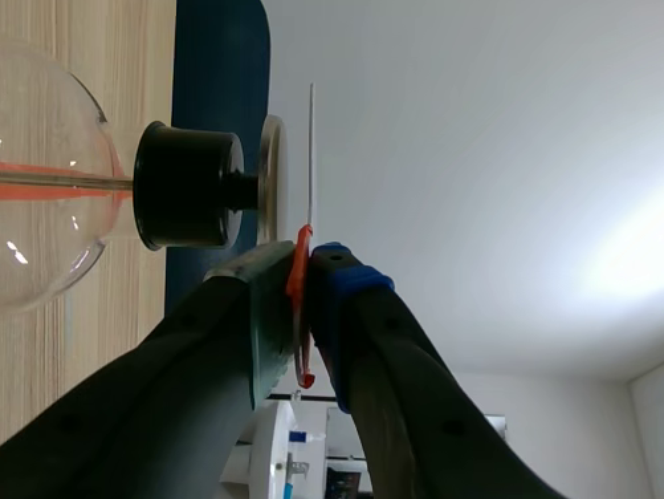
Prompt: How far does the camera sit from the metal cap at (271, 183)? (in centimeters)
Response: Approx. 15.1 cm.

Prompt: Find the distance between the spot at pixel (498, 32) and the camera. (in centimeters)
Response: Approx. 95.9 cm.

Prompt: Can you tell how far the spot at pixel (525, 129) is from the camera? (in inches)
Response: Approx. 45.5 in.

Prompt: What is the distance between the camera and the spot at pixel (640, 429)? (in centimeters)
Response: Approx. 230.5 cm.

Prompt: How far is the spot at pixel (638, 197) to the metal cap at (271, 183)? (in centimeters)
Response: Approx. 141.7 cm.

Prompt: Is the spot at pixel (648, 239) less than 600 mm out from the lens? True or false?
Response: False.

